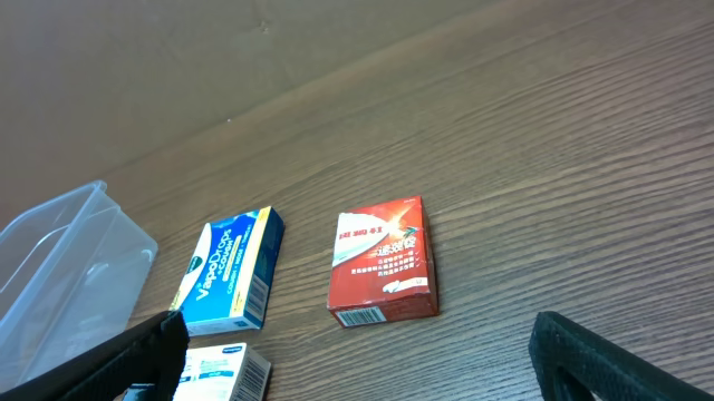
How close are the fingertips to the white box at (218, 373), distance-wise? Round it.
Approx. 0.18 m.
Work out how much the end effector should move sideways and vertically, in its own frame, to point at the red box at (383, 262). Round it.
Right by 0.02 m, down by 0.08 m.
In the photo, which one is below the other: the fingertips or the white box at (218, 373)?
The white box at (218, 373).
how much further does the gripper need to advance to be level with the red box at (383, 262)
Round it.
Approx. 0.14 m.
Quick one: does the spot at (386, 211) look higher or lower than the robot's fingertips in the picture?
Higher.
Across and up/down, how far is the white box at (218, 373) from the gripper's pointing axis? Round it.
Left by 0.09 m, down by 0.13 m.
